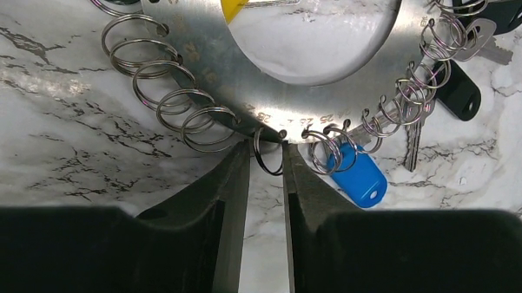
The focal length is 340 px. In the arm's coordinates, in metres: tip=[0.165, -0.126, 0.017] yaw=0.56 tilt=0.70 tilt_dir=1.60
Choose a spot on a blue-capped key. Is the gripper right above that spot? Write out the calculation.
Blue-capped key: pixel (363, 182)
Going straight down, the gripper lands at: (261, 146)
Offset right in the picture ~ 0.056 m
Offset up in the picture ~ -0.029 m
Picture right, in the arm's axes = (cos(yaw), sin(yaw)) = (cos(0.56), sin(0.56)) = (0.847, 0.531)
Picture up, in the arm's axes = (-sin(yaw), cos(yaw)) = (-0.531, 0.847)
Move = offset right * picture right + offset up * picture up = 0.056 * (0.847, 0.531) + (-0.029) * (-0.531, 0.847) = (0.063, 0.005) m
Goal = tip + move = (0.165, -0.126) + (0.063, 0.005) = (0.228, -0.121) m
Length of the move = sqrt(0.063**2 + 0.005**2) = 0.063 m
Lined up (within 0.02 m)? 0.063 >= 0.02, so no
